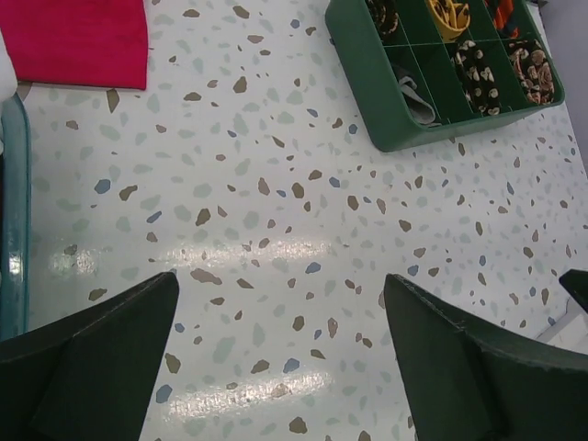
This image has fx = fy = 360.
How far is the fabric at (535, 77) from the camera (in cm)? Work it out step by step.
Real size ~ 9.7 cm
Edges: (521, 41), (546, 103)
Apparent size = sqrt((546 - 521)**2 + (103 - 41)**2) = 67 px
Distance from the camera = focal length * real size / apparent size = 360 * 9.7 / 67 = 52.1 cm
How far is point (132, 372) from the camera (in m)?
0.108
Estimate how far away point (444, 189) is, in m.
0.495
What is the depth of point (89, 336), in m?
0.085
